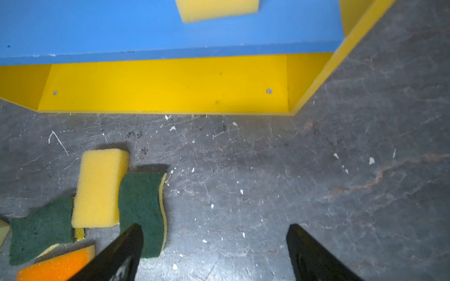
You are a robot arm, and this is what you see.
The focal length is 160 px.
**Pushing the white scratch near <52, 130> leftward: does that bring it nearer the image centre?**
no

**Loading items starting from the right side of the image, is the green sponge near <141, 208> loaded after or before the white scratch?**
before

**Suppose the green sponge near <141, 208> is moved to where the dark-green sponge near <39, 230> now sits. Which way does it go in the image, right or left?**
left

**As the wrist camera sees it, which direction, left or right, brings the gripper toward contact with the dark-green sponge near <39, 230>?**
left

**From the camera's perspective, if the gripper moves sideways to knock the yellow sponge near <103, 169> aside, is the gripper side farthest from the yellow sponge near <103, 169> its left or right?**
right

